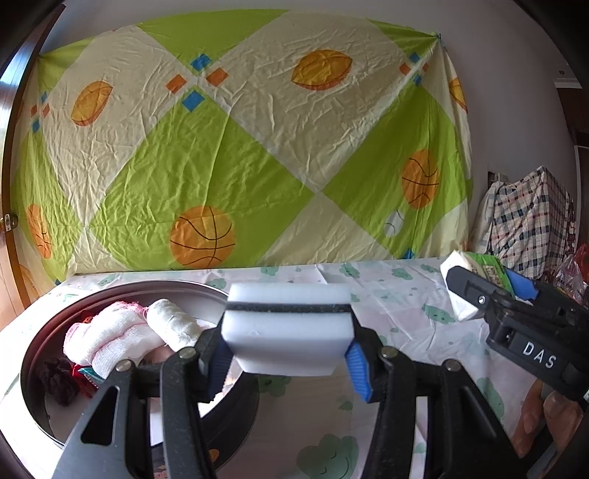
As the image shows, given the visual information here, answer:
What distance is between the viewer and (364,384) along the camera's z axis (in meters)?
0.07

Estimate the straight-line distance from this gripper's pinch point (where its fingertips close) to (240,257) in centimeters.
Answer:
37.5

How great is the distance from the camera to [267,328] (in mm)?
85

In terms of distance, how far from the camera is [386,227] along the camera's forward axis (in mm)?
522

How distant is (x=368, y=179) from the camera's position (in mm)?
480

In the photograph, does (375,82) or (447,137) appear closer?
(375,82)

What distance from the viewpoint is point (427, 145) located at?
0.46 meters

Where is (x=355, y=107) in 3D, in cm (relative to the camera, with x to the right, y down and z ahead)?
(14.9, -31.9, 40.8)

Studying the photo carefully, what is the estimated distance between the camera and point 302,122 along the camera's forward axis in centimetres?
40.2

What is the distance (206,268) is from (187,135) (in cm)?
29.1

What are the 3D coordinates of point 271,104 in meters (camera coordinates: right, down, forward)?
(-0.034, -0.294, 0.380)

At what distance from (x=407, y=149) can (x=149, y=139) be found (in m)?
0.60

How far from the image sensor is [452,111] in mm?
425

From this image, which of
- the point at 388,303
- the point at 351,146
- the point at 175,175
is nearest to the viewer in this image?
the point at 388,303

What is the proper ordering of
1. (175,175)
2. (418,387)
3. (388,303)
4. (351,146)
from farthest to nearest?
(351,146) → (175,175) → (388,303) → (418,387)

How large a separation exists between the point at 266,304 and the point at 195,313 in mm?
239

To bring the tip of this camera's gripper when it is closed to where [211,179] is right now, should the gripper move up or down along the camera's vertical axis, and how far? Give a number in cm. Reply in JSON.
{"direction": "up", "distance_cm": 17.6}

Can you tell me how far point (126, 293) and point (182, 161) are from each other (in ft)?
0.89

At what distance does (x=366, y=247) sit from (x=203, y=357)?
1.684 ft

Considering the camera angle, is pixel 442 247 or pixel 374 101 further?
pixel 442 247

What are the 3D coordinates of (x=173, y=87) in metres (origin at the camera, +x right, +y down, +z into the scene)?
(-0.239, -0.341, 0.329)

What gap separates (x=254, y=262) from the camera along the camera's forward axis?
50.5 centimetres

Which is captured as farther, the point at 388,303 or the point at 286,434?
the point at 388,303

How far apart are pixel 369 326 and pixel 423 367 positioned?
230 mm

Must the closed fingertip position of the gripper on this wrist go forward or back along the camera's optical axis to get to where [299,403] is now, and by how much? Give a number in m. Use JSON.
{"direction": "forward", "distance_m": 0.043}

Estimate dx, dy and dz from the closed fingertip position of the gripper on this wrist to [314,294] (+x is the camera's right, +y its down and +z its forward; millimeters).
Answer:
(11, -17, -36)

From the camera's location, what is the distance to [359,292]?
1.260 feet
